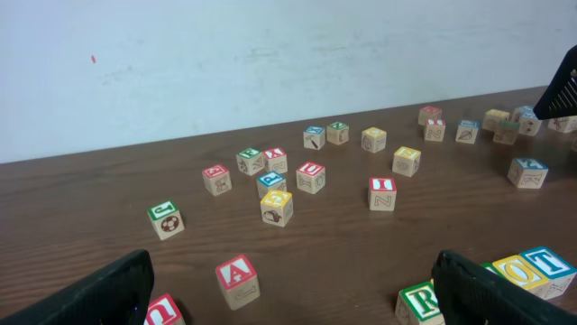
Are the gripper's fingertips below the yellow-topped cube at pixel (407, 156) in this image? yes
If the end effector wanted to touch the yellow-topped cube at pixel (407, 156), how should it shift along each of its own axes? right 16.6 centimetres, down 10.4 centimetres, forward 30.8 centimetres
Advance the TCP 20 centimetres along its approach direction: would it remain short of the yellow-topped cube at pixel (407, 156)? yes
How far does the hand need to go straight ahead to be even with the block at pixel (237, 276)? 11.8 centimetres
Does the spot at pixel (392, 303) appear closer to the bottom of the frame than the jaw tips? yes
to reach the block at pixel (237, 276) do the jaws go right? no
